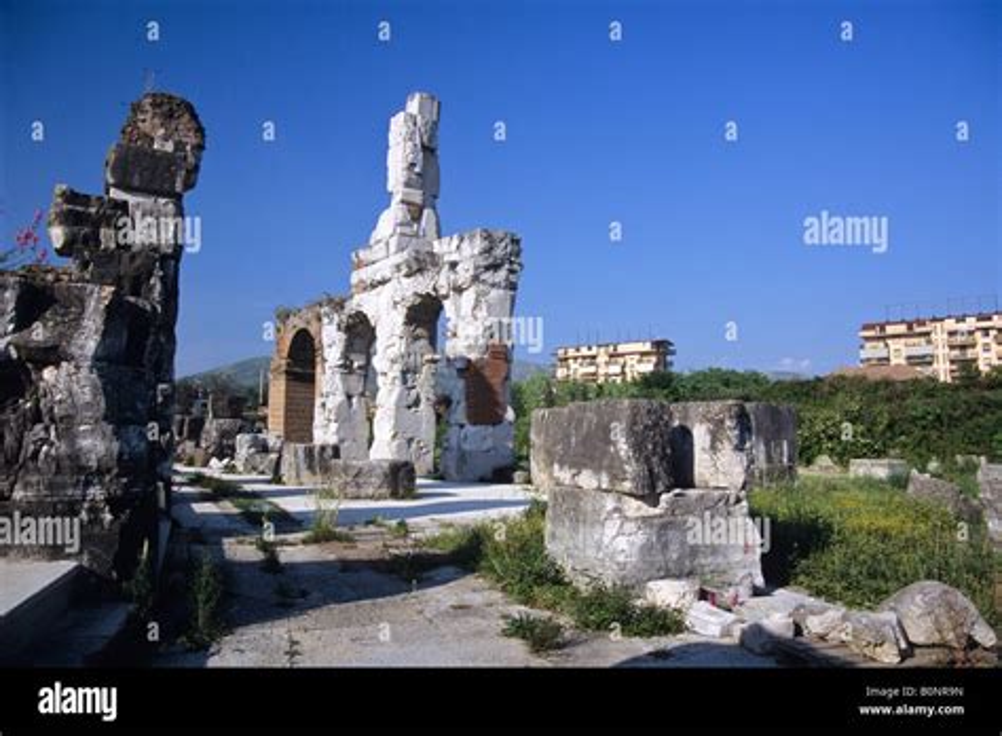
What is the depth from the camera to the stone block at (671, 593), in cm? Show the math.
Edge pixels: (642, 594), (699, 594)
Actual size parallel to the image plane ~ 36.1 cm
Size in the image = 699 - 642 = 57 px
Focal length ~ 750 px
Distance from the camera = focal length * actual size / size in the image = 750 * 36.1 / 57 = 475.0 cm
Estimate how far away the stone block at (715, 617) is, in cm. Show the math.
Edge pixels: (686, 611), (736, 631)
Actual size parallel to the image plane ~ 31.7 cm
Size in the image = sqrt((736 - 686)**2 + (631 - 611)**2) = 54 px
Distance from the camera = focal length * actual size / size in the image = 750 * 31.7 / 54 = 440.3 cm
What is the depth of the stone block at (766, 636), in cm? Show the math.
Edge pixels: (738, 643), (795, 626)
Actual size parallel to the image plane ~ 32.1 cm
Size in the image = sqrt((795 - 738)**2 + (643 - 626)**2) = 59 px
Distance from the camera = focal length * actual size / size in the image = 750 * 32.1 / 59 = 408.1 cm
